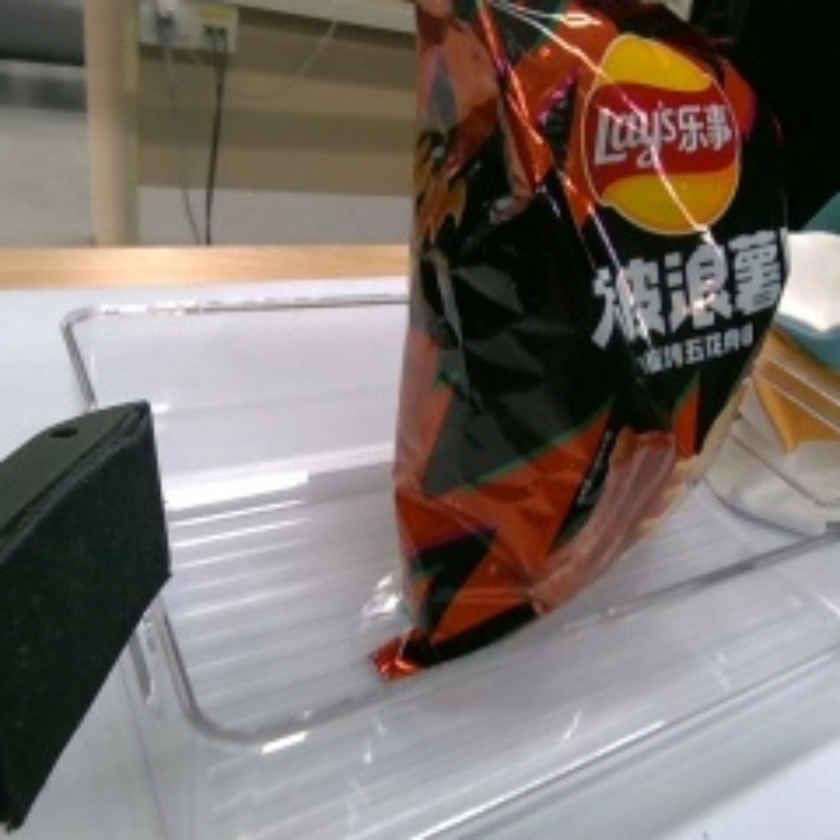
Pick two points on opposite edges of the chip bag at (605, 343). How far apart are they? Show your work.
True size ≈ 10.6 cm
Edges: (409, 332), (758, 353)
Size in the image = √((758 − 409)² + (353 − 332)²) = 350 px
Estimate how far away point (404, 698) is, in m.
0.238
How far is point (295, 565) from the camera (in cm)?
27.4
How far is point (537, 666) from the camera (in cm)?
25.8
